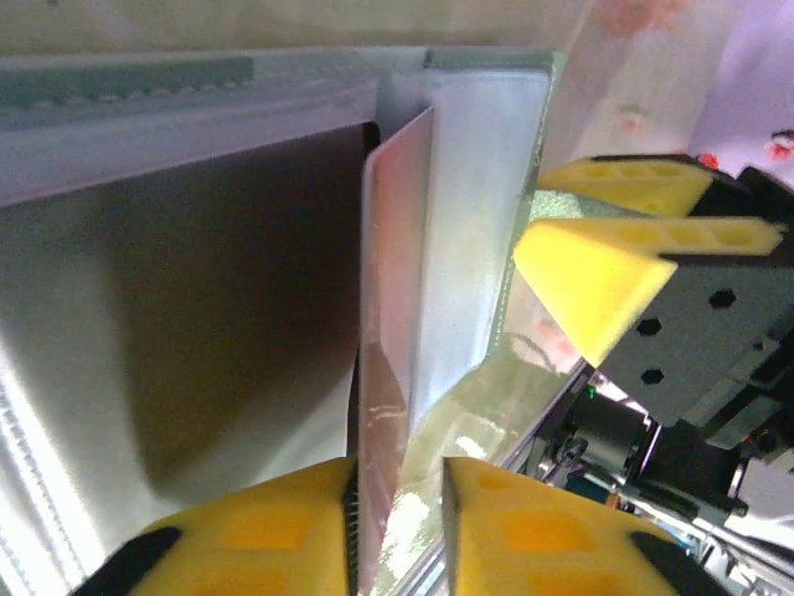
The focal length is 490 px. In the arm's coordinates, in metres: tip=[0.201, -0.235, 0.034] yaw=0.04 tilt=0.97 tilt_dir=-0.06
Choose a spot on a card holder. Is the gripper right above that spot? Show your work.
Card holder: pixel (478, 186)
Where the gripper would land: (307, 394)
Gap right in the image ≈ 0.060 m
Gap up in the image ≈ 0.031 m
Image right, in the arm's axes = (cos(yaw), sin(yaw)) = (cos(0.04), sin(0.04)) = (0.999, 0.040)
Image up, in the arm's axes = (-sin(yaw), cos(yaw)) = (-0.040, 0.999)
Move = gap right · image right + gap up · image up = 0.060 · (0.999, 0.040) + 0.031 · (-0.040, 0.999) = (0.059, 0.033) m
Goal = tip + move = (0.201, -0.235) + (0.059, 0.033) = (0.260, -0.202) m
Length of the move = √(0.059² + 0.033²) = 0.068 m
Lined up (within 0.02 m)? 0.068 ≥ 0.02, so no
